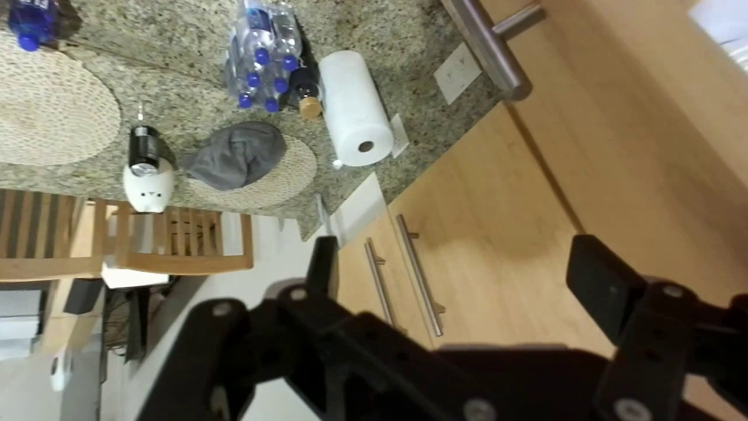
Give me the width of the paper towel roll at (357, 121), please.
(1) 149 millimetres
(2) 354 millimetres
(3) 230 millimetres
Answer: 1
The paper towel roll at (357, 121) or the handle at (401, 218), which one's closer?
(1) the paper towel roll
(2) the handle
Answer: 2
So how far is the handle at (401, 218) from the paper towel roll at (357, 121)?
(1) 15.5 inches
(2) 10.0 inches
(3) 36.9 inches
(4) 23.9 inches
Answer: 1
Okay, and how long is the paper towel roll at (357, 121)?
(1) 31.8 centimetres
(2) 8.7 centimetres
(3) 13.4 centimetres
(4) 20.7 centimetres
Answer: 1
